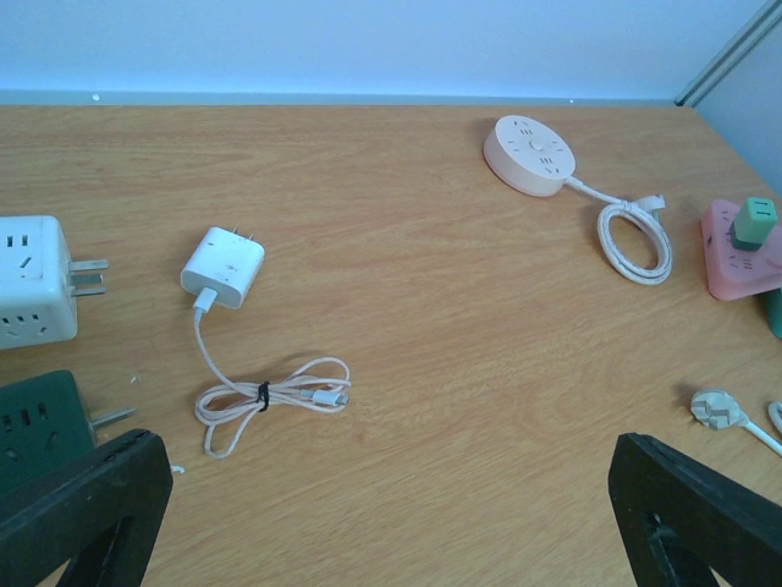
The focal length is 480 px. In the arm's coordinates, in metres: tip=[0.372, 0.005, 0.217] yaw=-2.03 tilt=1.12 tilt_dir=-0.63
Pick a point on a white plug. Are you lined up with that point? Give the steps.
White plug: at (42, 281)
Going straight down, the gripper lands at: (265, 572)
Offset right in the image ~ -0.139 m
Offset up in the image ~ 0.116 m
Image right, in the arm's axes = (cos(yaw), sin(yaw)) = (cos(-2.03), sin(-2.03)) = (-0.443, -0.896)
Image up, in the arm's axes = (-sin(yaw), cos(yaw)) = (0.896, -0.443)
Move = offset right * image right + offset up * image up = -0.139 * (-0.443, -0.896) + 0.116 * (0.896, -0.443) = (0.166, 0.073) m
Target = tip + move = (0.372, 0.005) + (0.166, 0.073) = (0.538, 0.078) m
Length of the move = sqrt(0.166**2 + 0.073**2) = 0.181 m
Lined up (within 0.02 m)? 0.181 >= 0.02, so no
